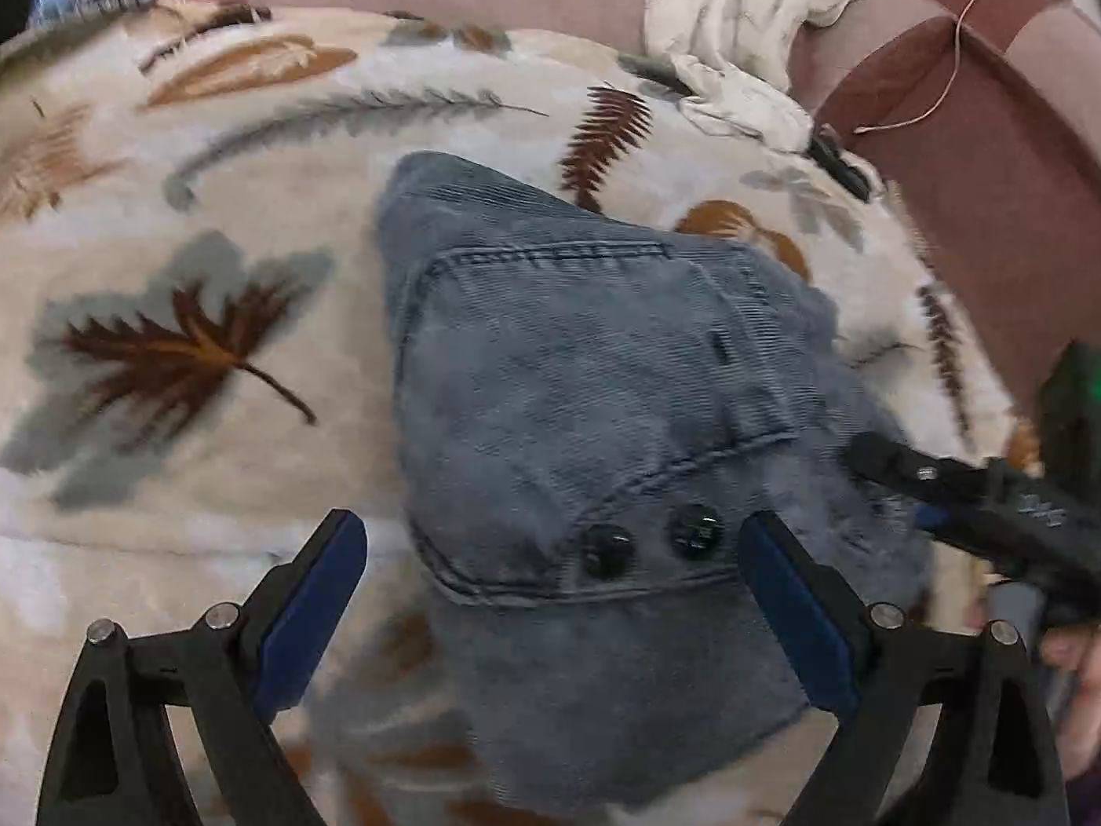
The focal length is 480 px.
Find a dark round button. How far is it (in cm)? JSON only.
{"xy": [608, 547], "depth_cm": 11.3}
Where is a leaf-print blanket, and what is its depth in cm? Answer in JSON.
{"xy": [158, 363], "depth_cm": 14.4}
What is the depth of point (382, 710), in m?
0.12
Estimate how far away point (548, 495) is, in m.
0.12
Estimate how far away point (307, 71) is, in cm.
27.1
